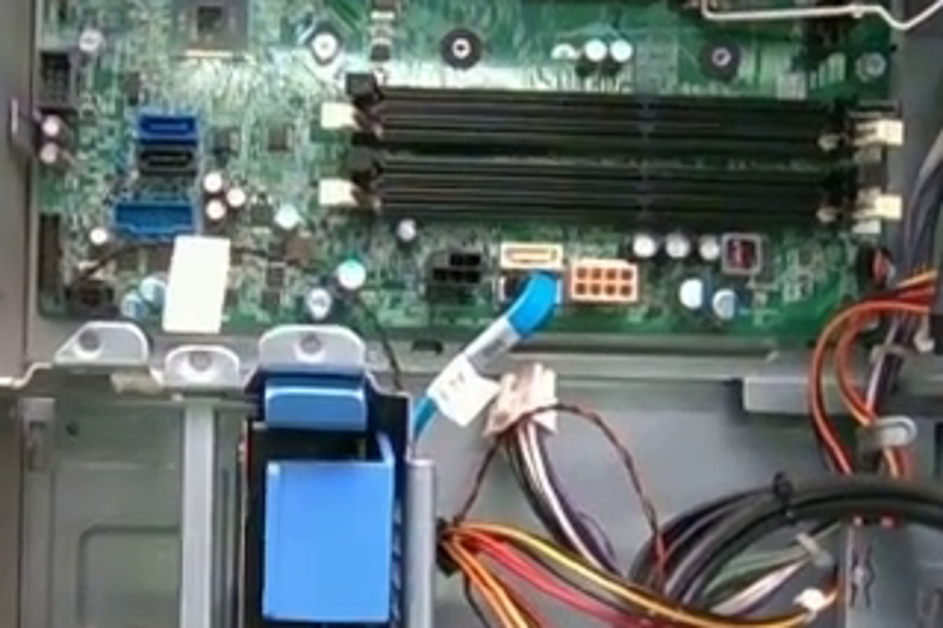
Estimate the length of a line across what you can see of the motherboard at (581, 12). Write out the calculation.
Real size ≈ 24.4 cm
Edge pixels: (41, 3), (892, 18)
Apparent size = √((892 − 41)² + (18 − 3)²) = 851 px
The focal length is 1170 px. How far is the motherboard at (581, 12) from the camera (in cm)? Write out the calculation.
Distance from the camera = focal length × real size / apparent size = 1170 × 24.4 / 851 = 33.5 cm
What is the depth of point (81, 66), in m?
0.326
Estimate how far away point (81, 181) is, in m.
0.329
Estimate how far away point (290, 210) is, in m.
0.325
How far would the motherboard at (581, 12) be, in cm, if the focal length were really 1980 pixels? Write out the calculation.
Distance from the camera = focal length × real size / apparent size = 1980 × 24.4 / 851 = 56.8 cm
